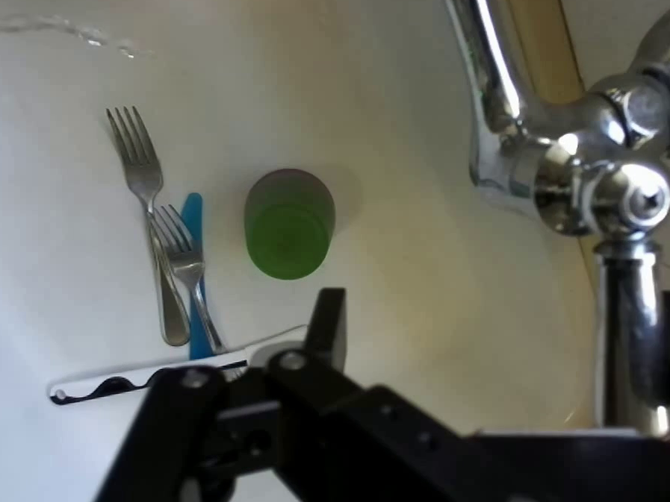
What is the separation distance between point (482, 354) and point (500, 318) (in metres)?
0.039

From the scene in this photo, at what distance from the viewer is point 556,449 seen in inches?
3.49

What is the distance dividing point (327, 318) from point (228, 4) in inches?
14.74

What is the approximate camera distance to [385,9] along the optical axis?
44.3 centimetres

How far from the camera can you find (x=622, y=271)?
12.9cm

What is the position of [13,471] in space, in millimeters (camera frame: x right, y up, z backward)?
(-279, -193, -511)

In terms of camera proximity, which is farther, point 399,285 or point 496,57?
point 399,285

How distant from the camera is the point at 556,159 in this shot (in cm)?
14.2

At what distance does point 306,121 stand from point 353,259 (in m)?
0.131

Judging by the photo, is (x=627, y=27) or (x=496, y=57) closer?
(x=496, y=57)

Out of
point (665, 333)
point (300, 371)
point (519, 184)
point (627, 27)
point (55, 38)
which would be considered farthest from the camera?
point (55, 38)

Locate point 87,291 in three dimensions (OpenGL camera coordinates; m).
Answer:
(-0.209, -0.034, -0.492)

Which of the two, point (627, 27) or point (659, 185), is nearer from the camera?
point (659, 185)

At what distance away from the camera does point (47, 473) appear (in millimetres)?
515

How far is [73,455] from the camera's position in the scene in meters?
0.518

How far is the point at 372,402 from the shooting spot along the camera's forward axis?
0.094m

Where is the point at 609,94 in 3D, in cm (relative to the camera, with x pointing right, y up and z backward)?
(9.3, 5.3, -17.7)

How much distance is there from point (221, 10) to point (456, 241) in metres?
0.278

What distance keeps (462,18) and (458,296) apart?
0.381 m

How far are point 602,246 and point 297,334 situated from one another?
412mm

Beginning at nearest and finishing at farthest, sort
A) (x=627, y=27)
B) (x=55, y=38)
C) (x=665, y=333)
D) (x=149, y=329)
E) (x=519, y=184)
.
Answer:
(x=665, y=333) < (x=519, y=184) < (x=627, y=27) < (x=55, y=38) < (x=149, y=329)

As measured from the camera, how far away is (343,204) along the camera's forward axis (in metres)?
0.494

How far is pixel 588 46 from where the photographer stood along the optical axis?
0.286m
